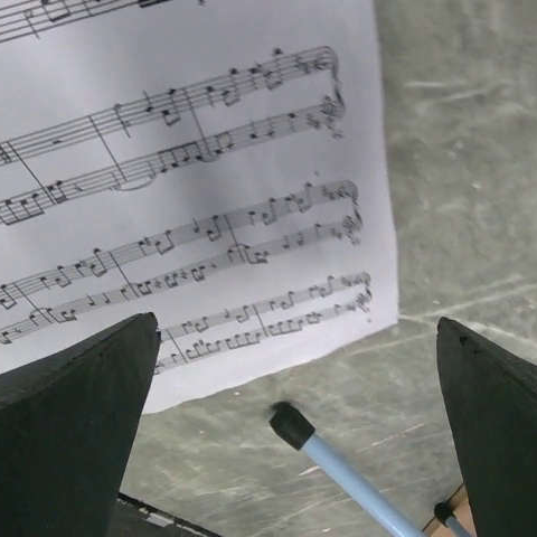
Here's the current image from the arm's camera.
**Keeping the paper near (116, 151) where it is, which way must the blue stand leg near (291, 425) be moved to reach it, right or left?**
left

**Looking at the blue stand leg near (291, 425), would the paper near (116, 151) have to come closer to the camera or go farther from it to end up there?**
farther

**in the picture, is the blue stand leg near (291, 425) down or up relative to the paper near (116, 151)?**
down

